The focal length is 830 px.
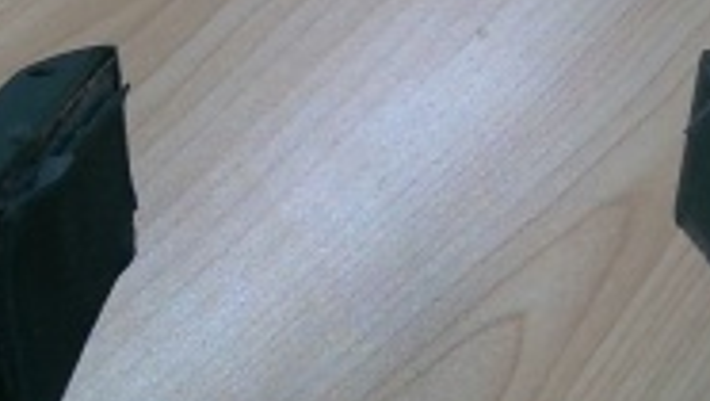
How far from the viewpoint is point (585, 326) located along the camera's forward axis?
0.178 metres

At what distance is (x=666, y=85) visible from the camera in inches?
8.05

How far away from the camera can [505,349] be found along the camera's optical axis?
176mm

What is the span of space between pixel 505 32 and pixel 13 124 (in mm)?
147

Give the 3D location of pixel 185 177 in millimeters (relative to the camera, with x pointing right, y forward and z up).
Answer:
(-38, 188, 5)

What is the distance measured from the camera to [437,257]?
0.183 metres

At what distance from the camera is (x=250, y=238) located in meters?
0.183

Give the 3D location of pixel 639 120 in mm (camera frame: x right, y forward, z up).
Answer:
(69, 200, 20)

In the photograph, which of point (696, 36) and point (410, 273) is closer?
point (410, 273)

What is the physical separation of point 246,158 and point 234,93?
18 mm

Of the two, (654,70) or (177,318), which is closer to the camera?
(177,318)

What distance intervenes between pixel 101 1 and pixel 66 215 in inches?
5.17

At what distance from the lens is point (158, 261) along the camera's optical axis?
17.9 centimetres

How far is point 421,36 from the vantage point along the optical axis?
20.7cm

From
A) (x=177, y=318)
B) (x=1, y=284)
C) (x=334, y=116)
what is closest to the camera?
(x=1, y=284)

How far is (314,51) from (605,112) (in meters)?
0.072

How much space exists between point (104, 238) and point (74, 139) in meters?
0.015

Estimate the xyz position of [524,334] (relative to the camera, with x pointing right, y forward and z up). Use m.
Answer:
(0.036, 0.177, -0.028)

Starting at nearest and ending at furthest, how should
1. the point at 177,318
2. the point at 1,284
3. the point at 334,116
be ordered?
the point at 1,284
the point at 177,318
the point at 334,116

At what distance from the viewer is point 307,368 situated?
0.564ft

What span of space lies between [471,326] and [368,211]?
0.033 m

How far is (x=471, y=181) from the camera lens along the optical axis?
191mm

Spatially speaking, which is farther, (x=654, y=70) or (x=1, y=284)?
(x=654, y=70)
